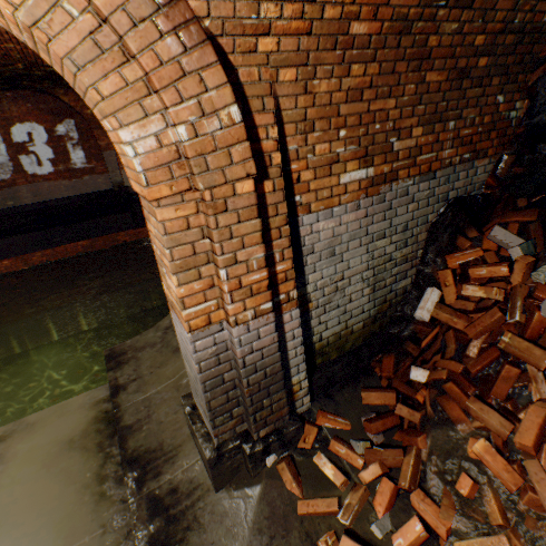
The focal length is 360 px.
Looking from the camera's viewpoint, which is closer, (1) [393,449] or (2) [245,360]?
(2) [245,360]

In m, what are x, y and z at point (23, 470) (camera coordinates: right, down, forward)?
(-2.53, 2.00, 3.95)

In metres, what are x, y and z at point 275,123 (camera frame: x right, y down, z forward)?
(0.02, -1.05, 2.41)

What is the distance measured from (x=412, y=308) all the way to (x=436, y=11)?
9.06ft

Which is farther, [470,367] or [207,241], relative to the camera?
[470,367]

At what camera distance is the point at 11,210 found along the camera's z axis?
46.6 ft

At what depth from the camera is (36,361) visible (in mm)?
13944

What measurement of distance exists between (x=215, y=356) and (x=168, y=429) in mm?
1589

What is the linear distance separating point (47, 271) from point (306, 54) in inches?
555

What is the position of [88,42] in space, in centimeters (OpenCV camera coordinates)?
(-96, -120, 182)

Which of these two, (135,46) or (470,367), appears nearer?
(135,46)

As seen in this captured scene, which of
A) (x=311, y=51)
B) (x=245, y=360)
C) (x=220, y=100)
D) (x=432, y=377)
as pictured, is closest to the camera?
(x=220, y=100)

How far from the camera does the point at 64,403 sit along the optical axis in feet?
17.1

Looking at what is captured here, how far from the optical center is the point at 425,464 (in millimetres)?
2869

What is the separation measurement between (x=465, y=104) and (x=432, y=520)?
3.61 metres

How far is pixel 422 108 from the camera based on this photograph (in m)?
3.12

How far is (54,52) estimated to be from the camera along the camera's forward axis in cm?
185

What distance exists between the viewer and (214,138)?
213 centimetres

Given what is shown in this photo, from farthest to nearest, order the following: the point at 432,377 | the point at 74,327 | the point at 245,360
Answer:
the point at 74,327
the point at 432,377
the point at 245,360

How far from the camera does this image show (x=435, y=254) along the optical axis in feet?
12.3

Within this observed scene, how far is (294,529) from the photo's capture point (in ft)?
9.23

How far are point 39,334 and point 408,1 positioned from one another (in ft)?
51.9

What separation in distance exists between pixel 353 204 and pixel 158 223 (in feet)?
5.61
